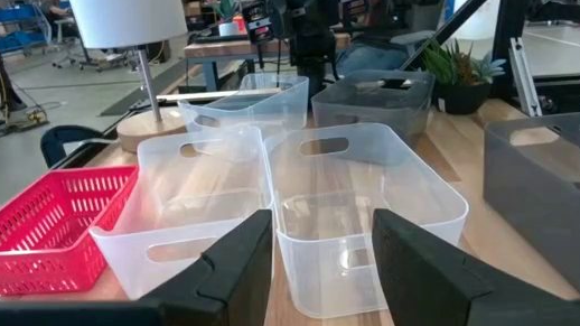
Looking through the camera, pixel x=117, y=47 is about 21 inches away.
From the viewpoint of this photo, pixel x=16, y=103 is 143 inches away.
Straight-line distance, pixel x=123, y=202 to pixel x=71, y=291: 4 inches.
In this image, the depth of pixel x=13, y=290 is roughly 13 inches.
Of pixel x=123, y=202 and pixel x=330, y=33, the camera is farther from pixel x=330, y=33.
